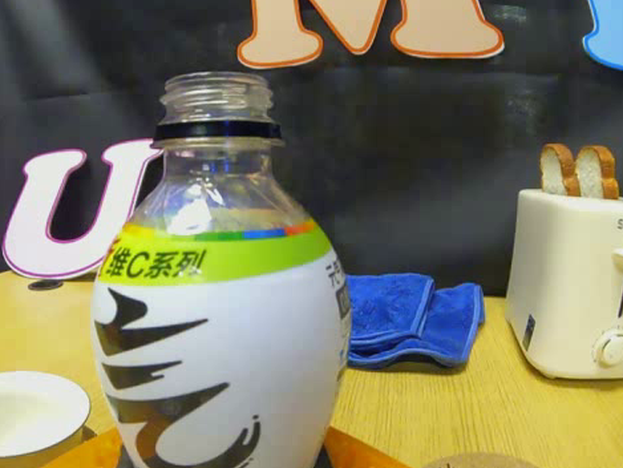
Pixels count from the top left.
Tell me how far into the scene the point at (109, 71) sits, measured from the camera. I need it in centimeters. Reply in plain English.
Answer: Around 65.3 centimetres.
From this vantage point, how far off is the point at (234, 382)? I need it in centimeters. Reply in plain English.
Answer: 8.0 centimetres or so.
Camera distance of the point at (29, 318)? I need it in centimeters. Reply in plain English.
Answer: 44.4 centimetres from the camera.
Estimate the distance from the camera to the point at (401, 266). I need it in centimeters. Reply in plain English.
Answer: 63.6 centimetres from the camera.
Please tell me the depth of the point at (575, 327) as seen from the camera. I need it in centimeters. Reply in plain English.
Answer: Its depth is about 31.9 centimetres.
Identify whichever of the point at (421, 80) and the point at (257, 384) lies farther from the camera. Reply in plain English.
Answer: I think the point at (421, 80).
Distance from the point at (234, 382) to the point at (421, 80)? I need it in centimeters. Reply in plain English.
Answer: Close to 58.7 centimetres.
